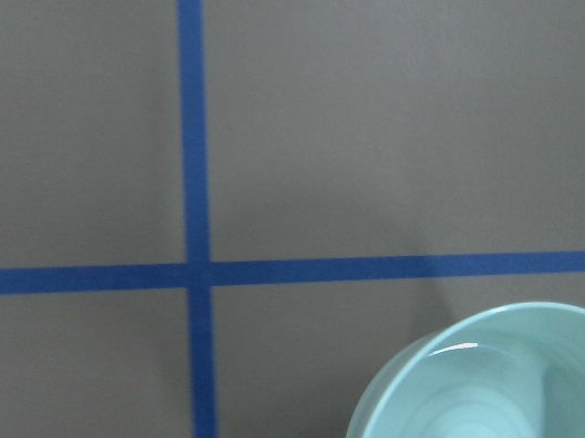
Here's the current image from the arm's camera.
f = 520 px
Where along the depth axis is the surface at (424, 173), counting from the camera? 234 mm.
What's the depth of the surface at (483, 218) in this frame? 238 mm.
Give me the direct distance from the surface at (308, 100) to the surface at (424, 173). 62 mm.
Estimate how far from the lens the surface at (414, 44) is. 236 mm.
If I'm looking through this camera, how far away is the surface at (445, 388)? 215 mm.
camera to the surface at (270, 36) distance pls 225 mm.
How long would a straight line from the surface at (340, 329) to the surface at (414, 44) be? 133 mm.
